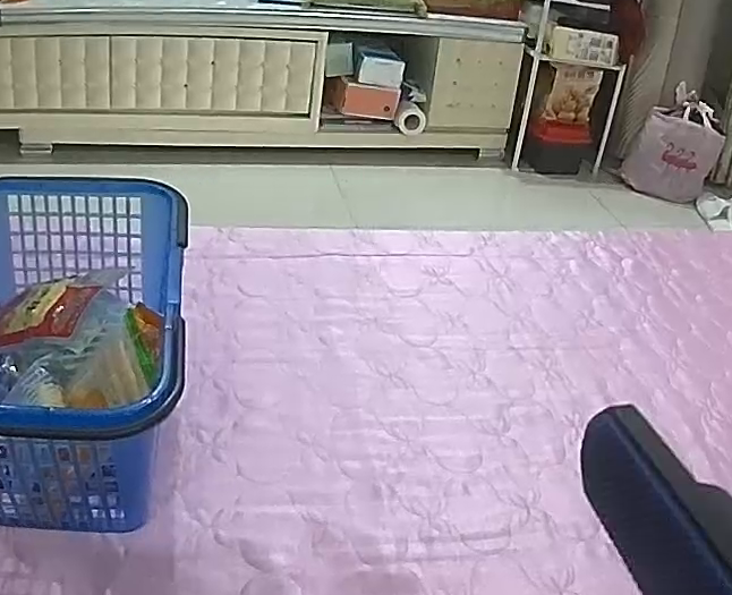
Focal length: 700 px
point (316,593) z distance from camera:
38.9 centimetres
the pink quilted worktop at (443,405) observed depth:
54.5 centimetres
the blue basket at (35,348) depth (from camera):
42.7 centimetres
